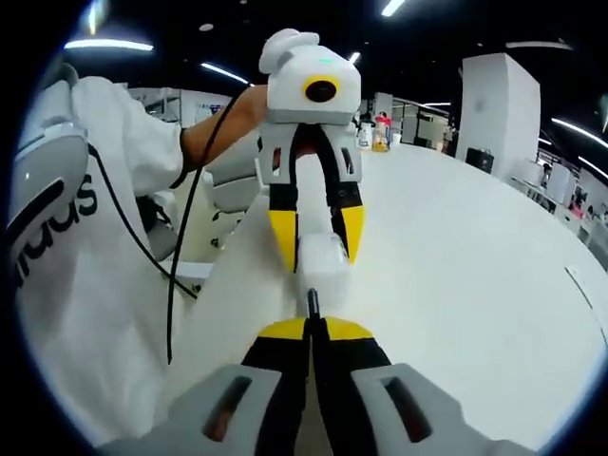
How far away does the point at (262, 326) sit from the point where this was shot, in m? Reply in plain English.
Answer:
The distance between the lens and the point at (262, 326) is 0.128 m.
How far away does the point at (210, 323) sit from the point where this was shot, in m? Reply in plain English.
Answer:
The distance between the lens and the point at (210, 323) is 0.124 m.
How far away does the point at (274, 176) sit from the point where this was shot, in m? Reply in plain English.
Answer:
The distance between the lens and the point at (274, 176) is 0.157 m.
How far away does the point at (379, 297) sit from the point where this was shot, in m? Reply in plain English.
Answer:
The distance between the lens and the point at (379, 297) is 0.154 m.
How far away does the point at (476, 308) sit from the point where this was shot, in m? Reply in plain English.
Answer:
The distance between the lens and the point at (476, 308) is 0.132 m.
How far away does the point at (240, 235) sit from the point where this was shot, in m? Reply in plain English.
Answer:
The distance between the lens and the point at (240, 235) is 0.228 m.
